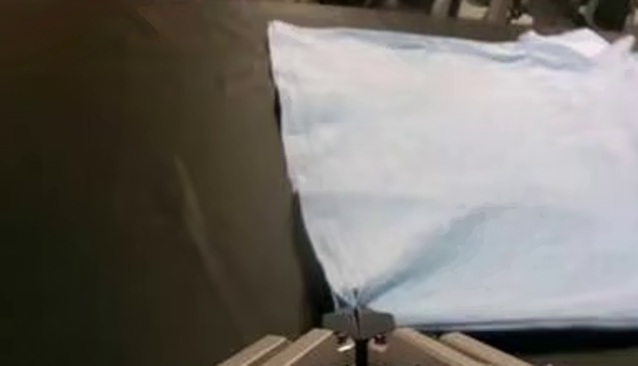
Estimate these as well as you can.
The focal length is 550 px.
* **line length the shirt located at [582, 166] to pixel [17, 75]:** 43.7 centimetres
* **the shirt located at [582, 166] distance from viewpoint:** 39.8 centimetres
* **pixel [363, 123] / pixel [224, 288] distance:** 19.1 centimetres
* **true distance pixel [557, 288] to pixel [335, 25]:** 42.4 centimetres
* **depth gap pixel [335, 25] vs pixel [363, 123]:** 20.6 centimetres
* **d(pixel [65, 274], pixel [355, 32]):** 41.8 centimetres
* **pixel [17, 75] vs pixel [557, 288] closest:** pixel [557, 288]
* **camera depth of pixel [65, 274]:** 26.5 centimetres
